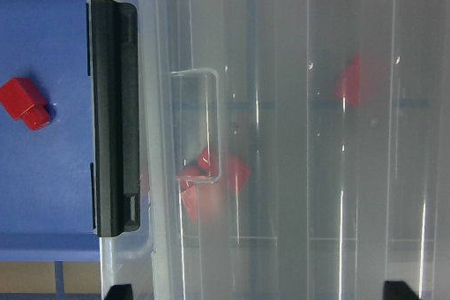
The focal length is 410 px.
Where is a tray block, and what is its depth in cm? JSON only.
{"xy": [24, 103], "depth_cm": 44.4}
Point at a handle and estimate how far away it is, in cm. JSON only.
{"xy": [115, 116], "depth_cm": 30.2}
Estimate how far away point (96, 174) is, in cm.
30.7
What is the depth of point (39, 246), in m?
0.481
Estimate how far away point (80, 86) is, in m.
0.469
